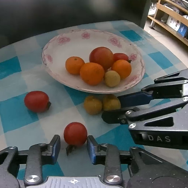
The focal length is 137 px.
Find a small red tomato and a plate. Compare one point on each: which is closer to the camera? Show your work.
Small red tomato: at (75, 133), depth ≈ 14.4 cm
Plate: at (74, 37), depth ≈ 26.9 cm
Comparison: 14.4 < 26.9
Closer to the camera: small red tomato
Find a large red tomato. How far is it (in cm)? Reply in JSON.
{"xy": [101, 57], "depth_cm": 20.4}
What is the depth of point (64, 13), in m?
0.280
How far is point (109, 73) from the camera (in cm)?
19.7
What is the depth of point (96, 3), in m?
0.282
